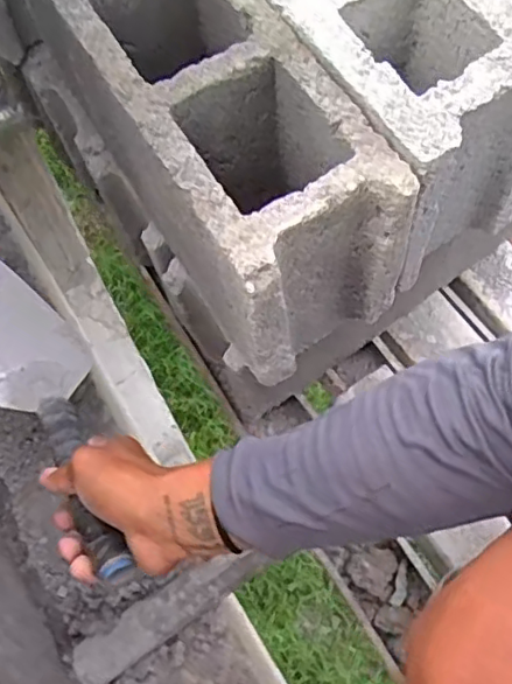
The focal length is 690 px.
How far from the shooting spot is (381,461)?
39.6 cm

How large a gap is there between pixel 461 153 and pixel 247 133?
6.03 inches

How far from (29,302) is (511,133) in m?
0.467

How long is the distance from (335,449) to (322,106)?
0.697 feet

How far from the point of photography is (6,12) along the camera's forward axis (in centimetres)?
62.3

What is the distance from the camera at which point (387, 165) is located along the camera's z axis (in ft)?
1.321

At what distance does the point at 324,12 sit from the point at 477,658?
0.386m

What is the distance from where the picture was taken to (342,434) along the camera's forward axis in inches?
16.30

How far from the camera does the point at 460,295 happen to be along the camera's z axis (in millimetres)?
798

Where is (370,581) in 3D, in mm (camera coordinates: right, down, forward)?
(113, 234, 686)

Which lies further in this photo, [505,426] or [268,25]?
[268,25]

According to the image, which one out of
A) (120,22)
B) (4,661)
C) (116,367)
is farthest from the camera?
(116,367)

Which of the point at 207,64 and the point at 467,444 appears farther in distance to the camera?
the point at 207,64

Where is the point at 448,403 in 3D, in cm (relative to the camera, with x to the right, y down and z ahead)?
(10.9, 3.4, 38.6)

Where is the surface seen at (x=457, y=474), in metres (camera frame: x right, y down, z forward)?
(0.114, 0.074, 0.387)

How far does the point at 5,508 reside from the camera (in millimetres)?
774

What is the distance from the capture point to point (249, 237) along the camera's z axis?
388 mm

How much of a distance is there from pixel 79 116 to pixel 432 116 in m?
0.378

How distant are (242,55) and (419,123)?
124 mm

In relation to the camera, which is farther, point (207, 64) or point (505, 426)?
point (207, 64)

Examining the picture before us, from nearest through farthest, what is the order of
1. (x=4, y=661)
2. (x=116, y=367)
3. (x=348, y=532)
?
(x=348, y=532) → (x=4, y=661) → (x=116, y=367)

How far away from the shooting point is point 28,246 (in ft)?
4.144

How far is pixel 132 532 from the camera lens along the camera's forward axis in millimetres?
455
